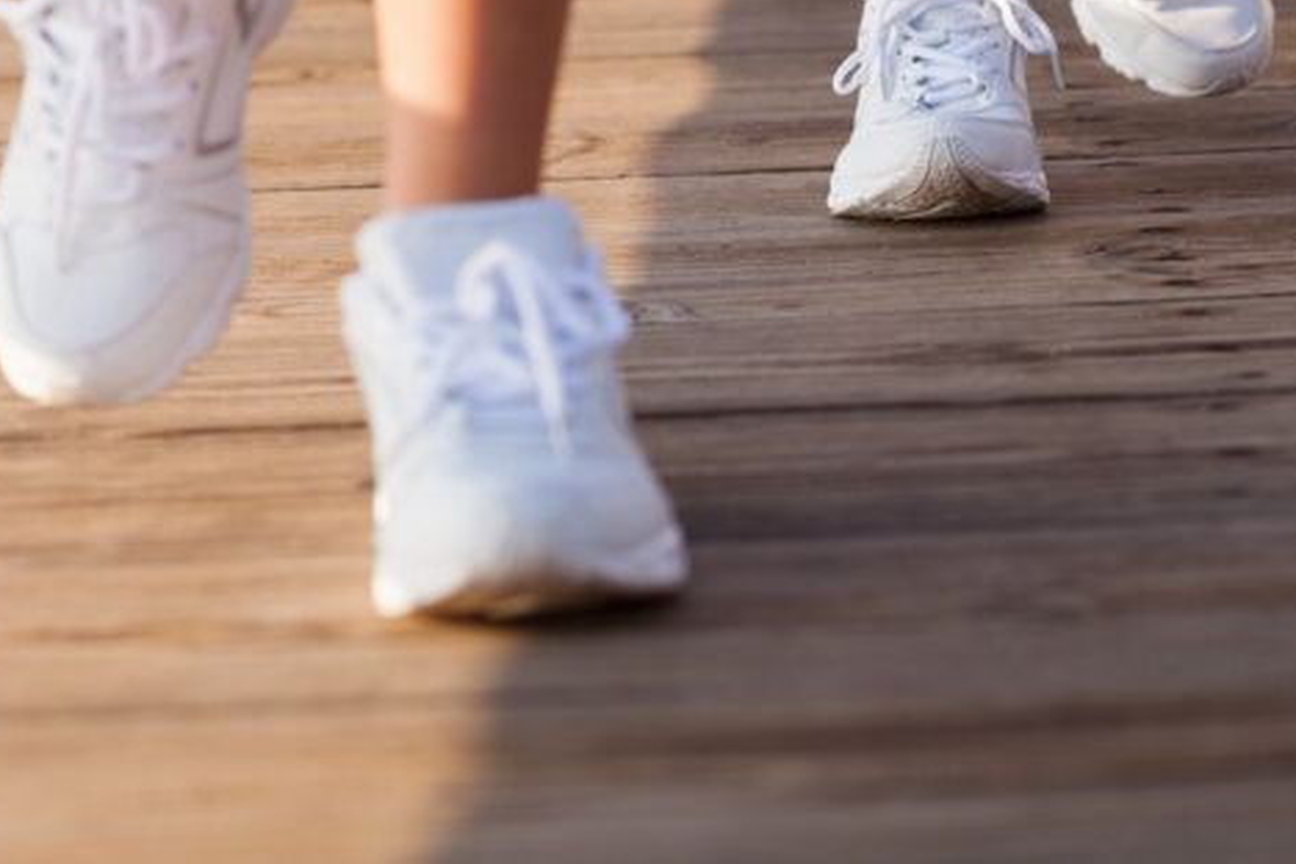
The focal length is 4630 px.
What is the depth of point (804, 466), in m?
1.663
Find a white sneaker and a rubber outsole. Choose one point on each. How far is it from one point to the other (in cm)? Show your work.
White sneaker: at (134, 131), depth ≈ 163.0 cm
Rubber outsole: at (546, 585), depth ≈ 150.9 cm
Gap across the image ≈ 21.3 cm
Depth gap = 163.0 − 150.9 = 12.1 cm
Straight-line distance = √(gap across the image² + depth gap²) = √(21.3² + 12.1²) = 24.5 cm
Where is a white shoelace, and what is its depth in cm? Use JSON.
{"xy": [101, 84], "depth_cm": 162.1}
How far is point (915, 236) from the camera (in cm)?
196.5
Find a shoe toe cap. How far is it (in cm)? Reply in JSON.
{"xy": [524, 533], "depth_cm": 150.3}
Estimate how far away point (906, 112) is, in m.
1.982
